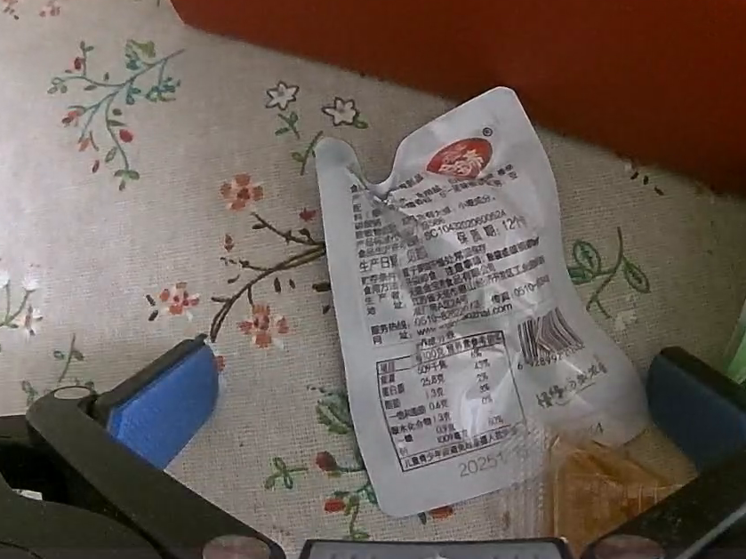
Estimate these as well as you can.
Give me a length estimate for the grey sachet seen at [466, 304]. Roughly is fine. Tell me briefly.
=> Best guess, 8 centimeters.
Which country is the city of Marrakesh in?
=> Marrakesh is in Morocco.
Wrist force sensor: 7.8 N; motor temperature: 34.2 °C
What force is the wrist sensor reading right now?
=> 7.8 N
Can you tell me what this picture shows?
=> A gripper with blue pads hovers over a crumpled silvery-white pouch printed with Chinese text, lying on a floral cloth beside a brown item in clear wrapping and a large orange-red object.
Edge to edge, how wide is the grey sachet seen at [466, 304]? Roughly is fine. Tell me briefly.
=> Around 5 centimeters across.
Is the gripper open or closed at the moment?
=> It's open
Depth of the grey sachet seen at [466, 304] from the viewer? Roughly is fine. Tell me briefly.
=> Looks like 14 centimeters.
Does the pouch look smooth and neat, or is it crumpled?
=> Crumpled
